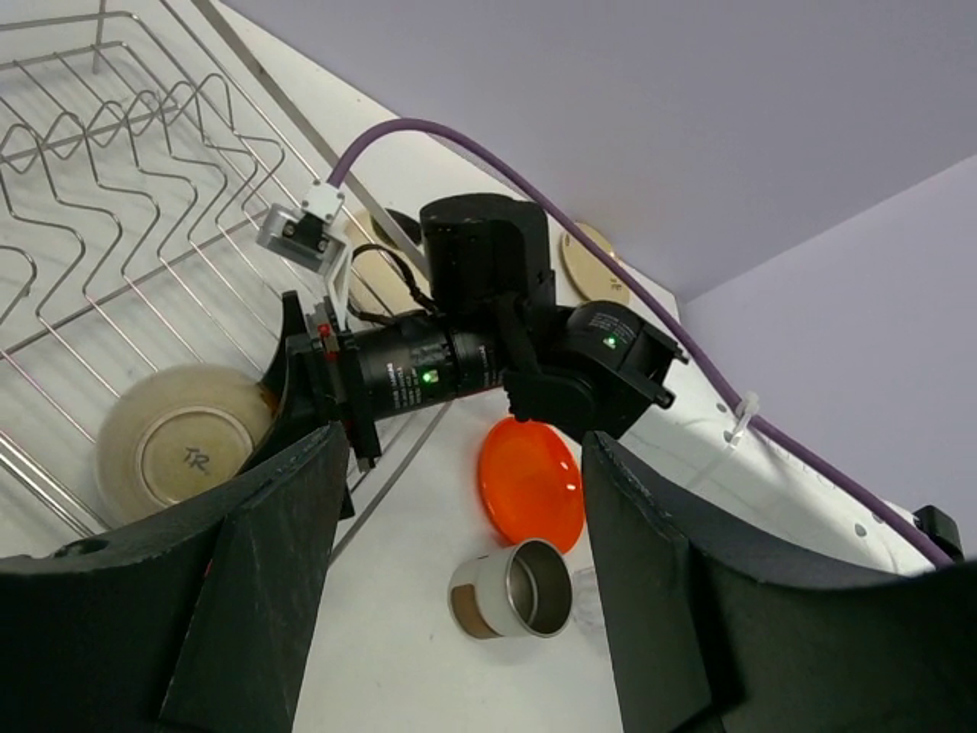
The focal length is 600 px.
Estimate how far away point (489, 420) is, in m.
0.64
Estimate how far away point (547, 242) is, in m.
0.35
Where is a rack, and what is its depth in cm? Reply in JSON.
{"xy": [144, 164], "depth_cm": 48.0}
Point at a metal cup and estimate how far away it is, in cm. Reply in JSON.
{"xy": [510, 603], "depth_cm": 45.8}
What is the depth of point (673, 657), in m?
0.08
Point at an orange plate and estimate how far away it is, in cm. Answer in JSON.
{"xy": [530, 492], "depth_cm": 62.8}
